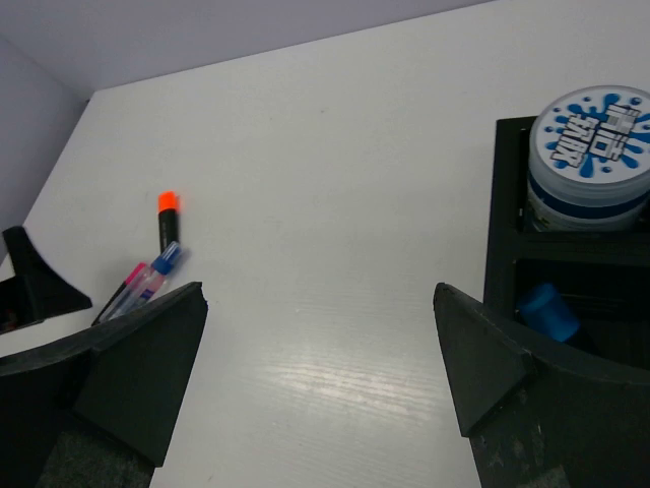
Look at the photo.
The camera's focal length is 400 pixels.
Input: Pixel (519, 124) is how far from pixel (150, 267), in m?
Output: 0.439 metres
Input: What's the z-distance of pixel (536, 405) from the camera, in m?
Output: 0.074 metres
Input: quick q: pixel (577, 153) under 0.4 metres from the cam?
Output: Yes
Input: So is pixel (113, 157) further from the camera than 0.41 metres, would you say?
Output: Yes
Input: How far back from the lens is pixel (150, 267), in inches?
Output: 19.6 inches
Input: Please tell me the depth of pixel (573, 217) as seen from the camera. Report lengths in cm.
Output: 21.4 centimetres
